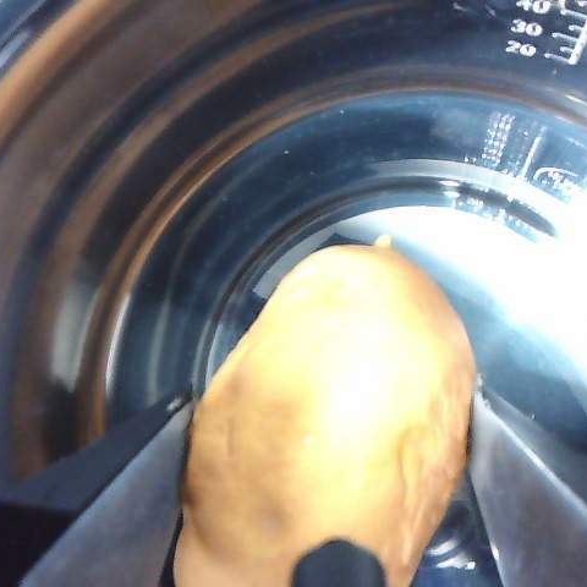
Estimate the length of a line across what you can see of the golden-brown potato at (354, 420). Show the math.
Real size ≈ 6.0 cm
Edge pixels: (197, 403), (468, 433)
Size in pixels = √((468 − 197)² + (433 − 403)²) = 273 px
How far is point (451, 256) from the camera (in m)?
0.182
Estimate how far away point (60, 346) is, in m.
0.145
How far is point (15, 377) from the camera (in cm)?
13.4
